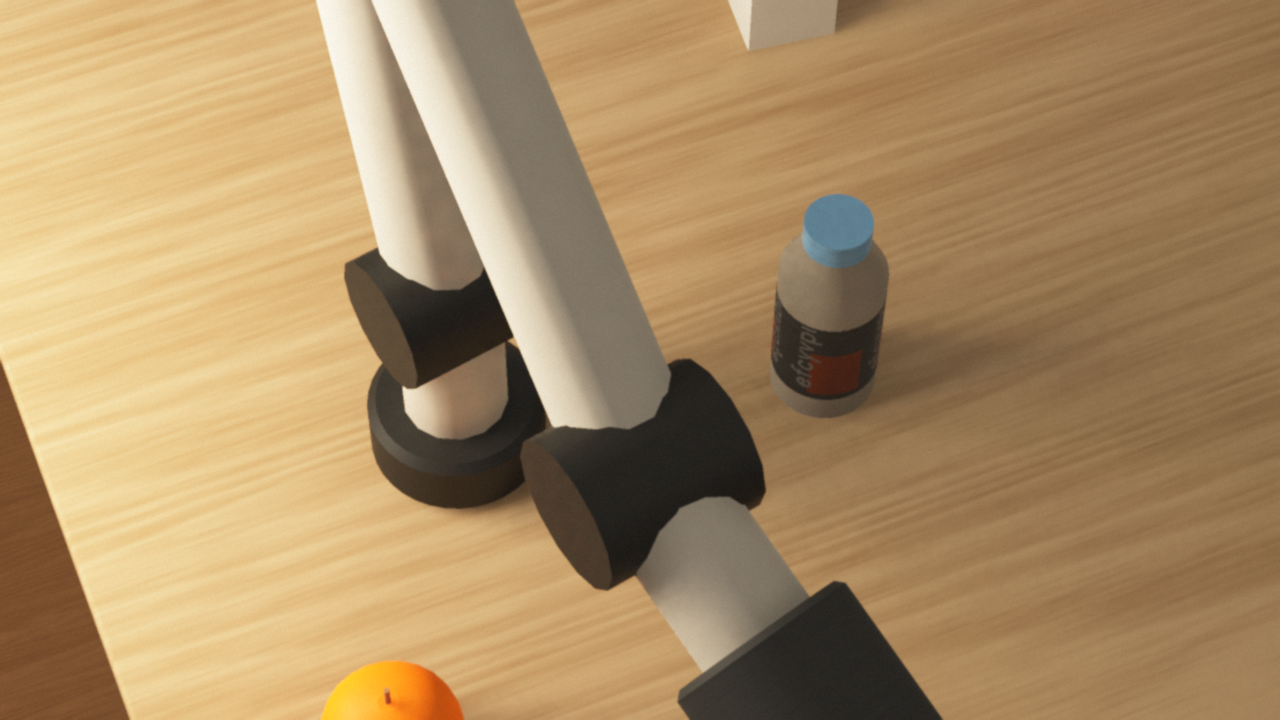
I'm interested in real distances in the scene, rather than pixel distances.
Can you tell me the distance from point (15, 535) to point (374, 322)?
1020 millimetres

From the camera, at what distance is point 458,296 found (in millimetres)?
1159

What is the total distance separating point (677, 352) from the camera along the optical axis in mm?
1310

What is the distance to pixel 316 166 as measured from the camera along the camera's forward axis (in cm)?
137.0

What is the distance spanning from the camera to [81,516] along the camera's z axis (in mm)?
1257

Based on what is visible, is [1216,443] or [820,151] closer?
[1216,443]

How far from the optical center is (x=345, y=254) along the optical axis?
134.0cm

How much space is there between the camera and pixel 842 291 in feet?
3.998

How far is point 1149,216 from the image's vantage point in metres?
1.357

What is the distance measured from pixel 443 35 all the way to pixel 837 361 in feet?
1.109

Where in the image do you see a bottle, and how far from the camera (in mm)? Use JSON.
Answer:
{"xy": [829, 310], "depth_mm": 1223}

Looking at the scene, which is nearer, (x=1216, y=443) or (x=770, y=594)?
(x=770, y=594)

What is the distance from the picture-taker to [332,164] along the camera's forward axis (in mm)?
1371

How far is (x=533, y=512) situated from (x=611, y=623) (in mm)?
66

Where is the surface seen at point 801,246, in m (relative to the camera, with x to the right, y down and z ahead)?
(0.070, -0.049, 1.222)

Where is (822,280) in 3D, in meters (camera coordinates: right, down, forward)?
(0.078, -0.034, 1.217)

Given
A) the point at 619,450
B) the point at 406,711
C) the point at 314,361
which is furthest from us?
the point at 314,361

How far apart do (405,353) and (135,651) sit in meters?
0.184
